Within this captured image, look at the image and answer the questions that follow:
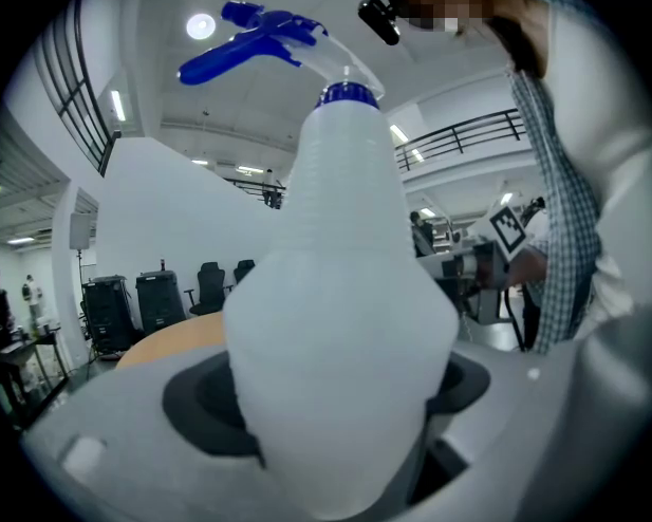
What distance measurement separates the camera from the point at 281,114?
11.395 feet

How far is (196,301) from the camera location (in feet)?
6.882

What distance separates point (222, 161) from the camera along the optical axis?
14.969ft

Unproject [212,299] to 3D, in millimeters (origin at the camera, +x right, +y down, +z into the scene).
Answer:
(-1738, 600, 2119)

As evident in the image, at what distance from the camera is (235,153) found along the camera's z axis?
4482mm

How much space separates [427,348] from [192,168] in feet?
11.039

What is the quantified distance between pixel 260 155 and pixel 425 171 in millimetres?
5345

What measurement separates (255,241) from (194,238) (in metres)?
1.056

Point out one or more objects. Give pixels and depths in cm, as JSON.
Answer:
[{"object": "spray bottle", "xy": [343, 298], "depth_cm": 9.3}]

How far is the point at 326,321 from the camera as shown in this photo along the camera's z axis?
9.2cm

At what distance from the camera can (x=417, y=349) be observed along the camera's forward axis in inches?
3.60

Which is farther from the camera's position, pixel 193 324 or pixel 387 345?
pixel 193 324

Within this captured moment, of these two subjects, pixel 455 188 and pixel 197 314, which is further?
pixel 455 188

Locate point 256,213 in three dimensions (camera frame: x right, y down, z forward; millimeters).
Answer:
(-1337, -903, 2843)

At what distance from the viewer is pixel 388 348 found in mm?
92

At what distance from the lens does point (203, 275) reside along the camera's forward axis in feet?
7.065

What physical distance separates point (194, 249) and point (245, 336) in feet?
9.440

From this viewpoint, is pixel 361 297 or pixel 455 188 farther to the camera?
pixel 455 188
